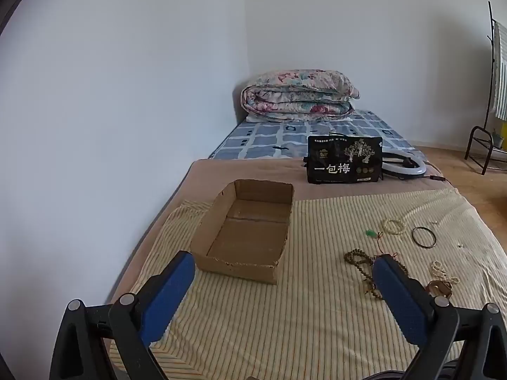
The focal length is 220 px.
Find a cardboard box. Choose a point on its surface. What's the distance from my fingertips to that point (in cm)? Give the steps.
Where the fingertips would meet: at (281, 249), depth ≈ 13.1 cm
Cardboard box: at (241, 236), depth ≈ 47.1 cm
Forward = object depth − fingertip depth = 47.1 − 13.1 = 34.0 cm
Right of the fingertips ≈ -9.0 cm
Down from the fingertips ≈ 6.3 cm
Distance = √(forward² + right² + down²) = √(34.0² + (-9.0)² + 6.3²) = 35.7 cm
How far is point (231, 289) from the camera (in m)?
0.364
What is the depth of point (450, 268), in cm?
34.6
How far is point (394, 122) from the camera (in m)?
1.726
